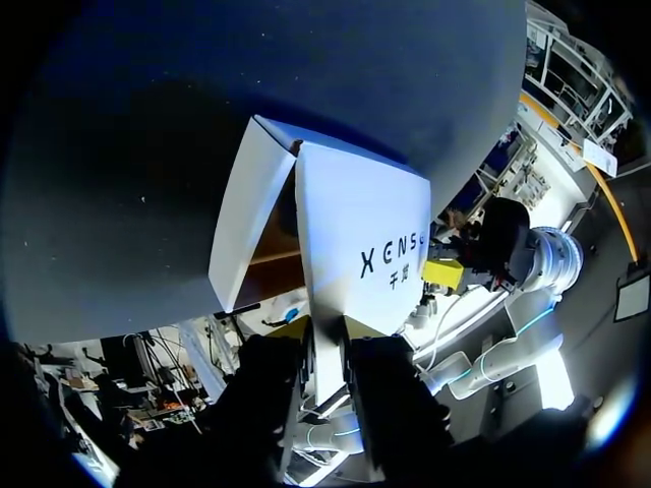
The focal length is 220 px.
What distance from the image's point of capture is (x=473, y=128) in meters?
0.283

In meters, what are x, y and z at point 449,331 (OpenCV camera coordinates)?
(2.863, 2.192, 4.123)

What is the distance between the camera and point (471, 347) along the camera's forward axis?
3.586 m

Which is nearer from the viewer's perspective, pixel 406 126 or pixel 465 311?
pixel 406 126

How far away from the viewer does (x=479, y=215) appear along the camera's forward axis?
11.407ft

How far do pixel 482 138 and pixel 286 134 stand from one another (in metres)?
0.513

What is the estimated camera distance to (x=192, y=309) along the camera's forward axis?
0.195m

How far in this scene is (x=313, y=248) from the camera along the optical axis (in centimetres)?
9.1

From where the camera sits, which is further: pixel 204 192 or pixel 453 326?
pixel 453 326

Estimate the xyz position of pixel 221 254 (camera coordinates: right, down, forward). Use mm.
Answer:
(-73, 11, 135)

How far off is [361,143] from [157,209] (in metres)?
0.158

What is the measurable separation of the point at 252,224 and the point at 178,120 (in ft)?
0.215

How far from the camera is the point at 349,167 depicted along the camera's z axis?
0.317 ft

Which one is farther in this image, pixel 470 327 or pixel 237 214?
pixel 470 327

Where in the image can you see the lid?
(356,245)

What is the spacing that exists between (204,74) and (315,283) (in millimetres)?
110

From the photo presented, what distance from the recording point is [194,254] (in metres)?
0.143

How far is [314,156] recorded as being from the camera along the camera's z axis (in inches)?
3.23
